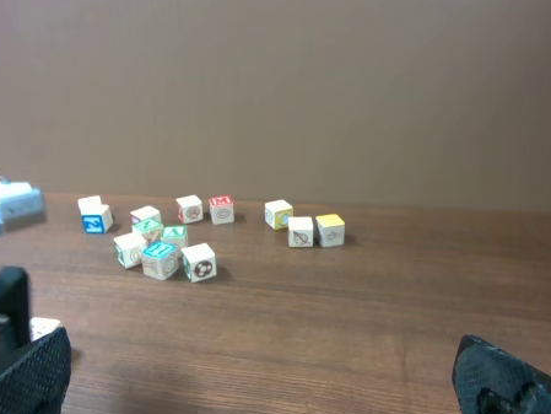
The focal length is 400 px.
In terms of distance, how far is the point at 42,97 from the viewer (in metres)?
0.622

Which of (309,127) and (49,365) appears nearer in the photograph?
(49,365)

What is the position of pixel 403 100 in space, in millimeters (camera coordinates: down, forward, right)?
(-149, 562, 178)

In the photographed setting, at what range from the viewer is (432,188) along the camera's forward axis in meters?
0.609

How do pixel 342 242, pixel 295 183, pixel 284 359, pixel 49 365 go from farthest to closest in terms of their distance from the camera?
pixel 295 183, pixel 342 242, pixel 284 359, pixel 49 365

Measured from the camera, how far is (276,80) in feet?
1.870

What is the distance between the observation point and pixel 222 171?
0.638m

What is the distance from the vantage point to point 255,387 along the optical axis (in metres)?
0.314

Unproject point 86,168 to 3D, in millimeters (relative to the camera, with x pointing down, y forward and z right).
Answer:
(-65, 666, -322)

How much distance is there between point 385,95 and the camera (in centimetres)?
56.1

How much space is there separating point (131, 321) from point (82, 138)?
15.16 inches

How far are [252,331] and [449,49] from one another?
17.24 inches

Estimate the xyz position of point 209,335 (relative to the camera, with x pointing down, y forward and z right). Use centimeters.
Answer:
(12.0, 36.7, -6.2)

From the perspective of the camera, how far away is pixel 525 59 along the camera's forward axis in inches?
20.59

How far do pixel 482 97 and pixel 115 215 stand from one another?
552 millimetres

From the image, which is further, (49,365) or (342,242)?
(342,242)

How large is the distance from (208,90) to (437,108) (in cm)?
32.9

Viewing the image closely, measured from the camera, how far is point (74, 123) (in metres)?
0.634

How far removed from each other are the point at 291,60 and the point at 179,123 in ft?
0.638

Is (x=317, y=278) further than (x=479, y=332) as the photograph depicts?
Yes

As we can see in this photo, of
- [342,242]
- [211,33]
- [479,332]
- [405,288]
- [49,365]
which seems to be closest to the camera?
[49,365]

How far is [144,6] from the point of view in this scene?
0.549 metres

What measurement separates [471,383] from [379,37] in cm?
52.4
